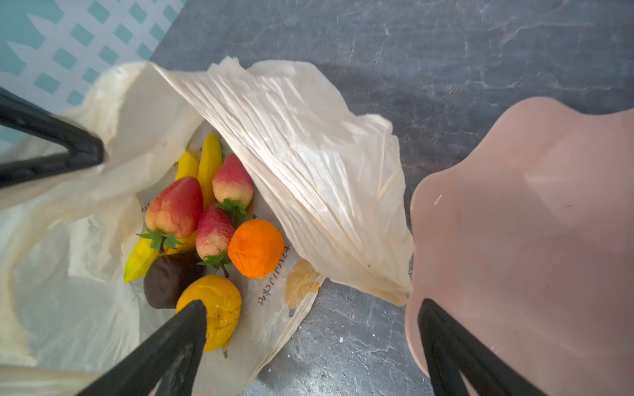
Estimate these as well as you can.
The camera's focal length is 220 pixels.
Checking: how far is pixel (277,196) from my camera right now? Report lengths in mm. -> Pixel (277,196) is at a depth of 116 mm.
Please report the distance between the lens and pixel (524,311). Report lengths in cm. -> The estimated depth of pixel (524,311) from the camera is 17.6 cm.
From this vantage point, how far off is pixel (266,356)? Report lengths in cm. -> From the lens, pixel (266,356) is about 23.8 cm away.
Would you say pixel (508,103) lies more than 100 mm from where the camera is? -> Yes
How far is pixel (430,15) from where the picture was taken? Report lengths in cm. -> Pixel (430,15) has a depth from the camera of 29.6 cm.
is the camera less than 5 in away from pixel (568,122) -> No
